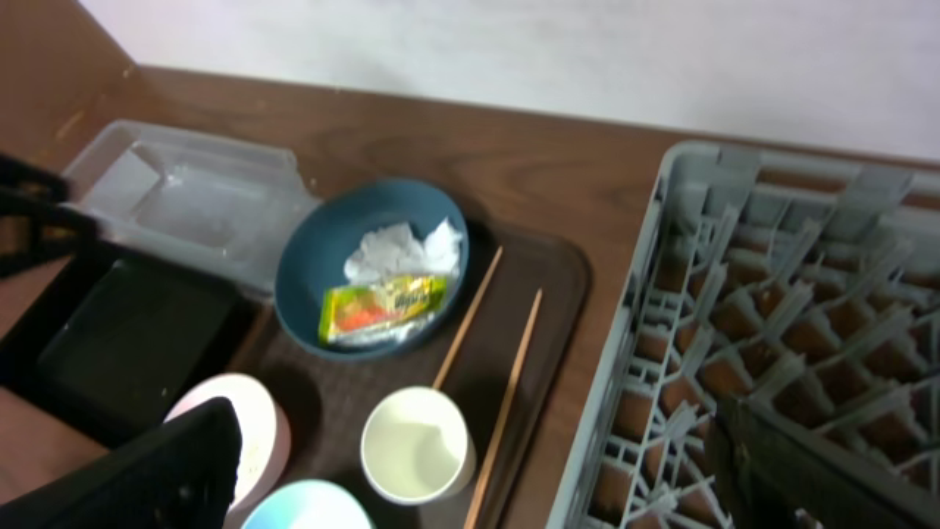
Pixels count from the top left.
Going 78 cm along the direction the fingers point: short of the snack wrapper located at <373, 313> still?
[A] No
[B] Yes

A

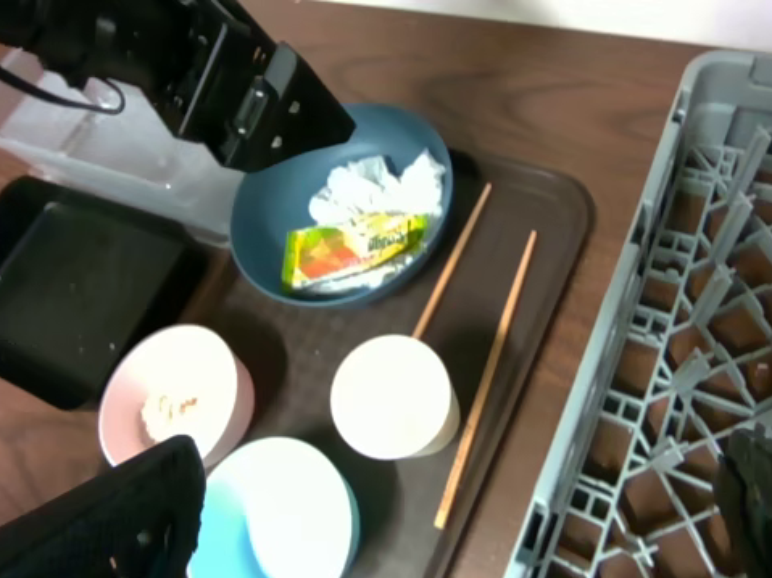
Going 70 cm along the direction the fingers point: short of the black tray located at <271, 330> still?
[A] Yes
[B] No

B

